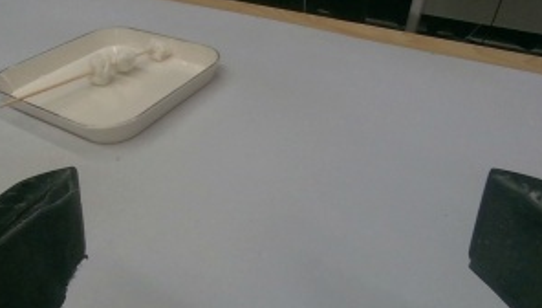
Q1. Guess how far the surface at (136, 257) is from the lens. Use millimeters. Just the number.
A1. 197

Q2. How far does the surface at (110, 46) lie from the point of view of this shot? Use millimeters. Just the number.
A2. 396

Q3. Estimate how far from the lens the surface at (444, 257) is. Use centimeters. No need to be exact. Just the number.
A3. 21

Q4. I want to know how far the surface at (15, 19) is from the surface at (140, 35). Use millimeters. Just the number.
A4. 204

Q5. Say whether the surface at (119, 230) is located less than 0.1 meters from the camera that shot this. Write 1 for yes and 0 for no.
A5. 0

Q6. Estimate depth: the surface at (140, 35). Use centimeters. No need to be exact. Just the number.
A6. 39

